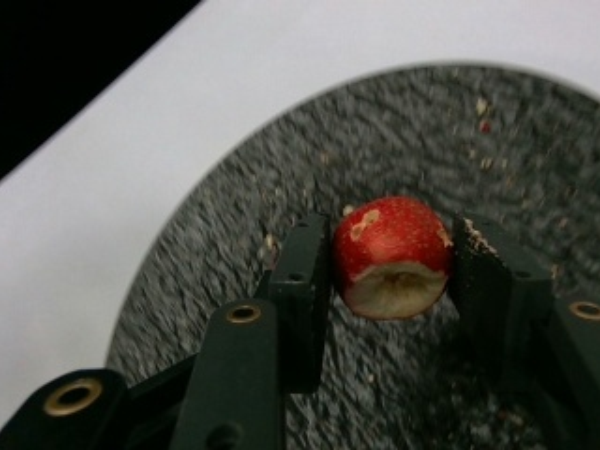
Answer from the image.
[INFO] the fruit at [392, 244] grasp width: 2.7 cm
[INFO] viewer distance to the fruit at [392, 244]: 8.9 cm
